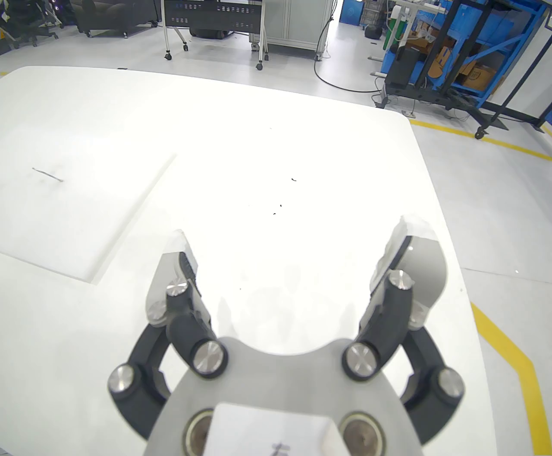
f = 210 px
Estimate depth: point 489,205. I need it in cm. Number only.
125.0

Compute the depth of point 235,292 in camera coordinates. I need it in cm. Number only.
19.9

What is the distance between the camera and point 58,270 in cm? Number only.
19.2

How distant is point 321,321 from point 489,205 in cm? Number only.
170.2

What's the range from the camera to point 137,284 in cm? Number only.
19.4

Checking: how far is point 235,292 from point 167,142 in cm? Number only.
25.9

